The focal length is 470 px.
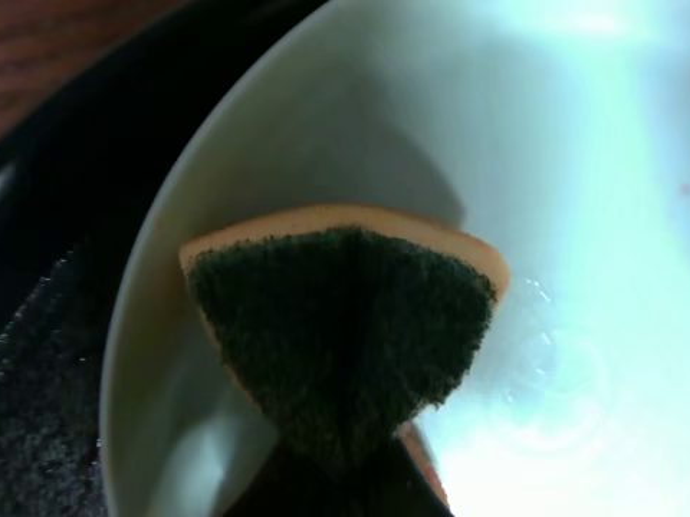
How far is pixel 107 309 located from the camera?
93mm

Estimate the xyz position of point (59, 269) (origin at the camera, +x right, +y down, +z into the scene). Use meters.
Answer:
(-0.056, 0.002, 0.090)

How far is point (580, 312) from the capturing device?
0.10 meters

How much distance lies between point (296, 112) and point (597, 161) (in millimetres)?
63

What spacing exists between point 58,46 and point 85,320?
5.6cm

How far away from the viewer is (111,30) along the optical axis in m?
0.09

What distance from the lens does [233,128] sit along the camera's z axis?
0.09m

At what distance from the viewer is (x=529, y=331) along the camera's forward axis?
10.2cm

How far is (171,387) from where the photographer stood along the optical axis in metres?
0.09

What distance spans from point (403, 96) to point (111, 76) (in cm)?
5.4

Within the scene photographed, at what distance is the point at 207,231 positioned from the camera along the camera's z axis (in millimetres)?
86

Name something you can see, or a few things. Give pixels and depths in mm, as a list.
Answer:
- sponge (338, 338): 74 mm

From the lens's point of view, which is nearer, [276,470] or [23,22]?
[276,470]

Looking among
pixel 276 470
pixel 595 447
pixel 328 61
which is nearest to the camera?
pixel 276 470

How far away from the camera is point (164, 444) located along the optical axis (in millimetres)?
91

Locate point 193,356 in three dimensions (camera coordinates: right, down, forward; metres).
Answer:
(-0.030, 0.019, 0.091)

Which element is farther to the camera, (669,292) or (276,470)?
(669,292)

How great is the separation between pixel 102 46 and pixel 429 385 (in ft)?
0.30
